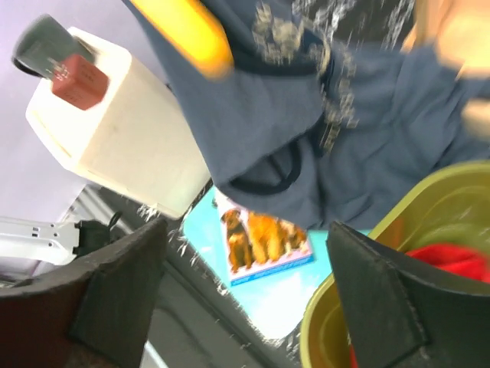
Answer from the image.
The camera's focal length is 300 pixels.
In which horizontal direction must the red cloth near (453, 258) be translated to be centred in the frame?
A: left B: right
A
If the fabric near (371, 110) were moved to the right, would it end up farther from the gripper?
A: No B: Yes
B
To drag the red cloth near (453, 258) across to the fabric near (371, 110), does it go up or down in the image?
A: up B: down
A
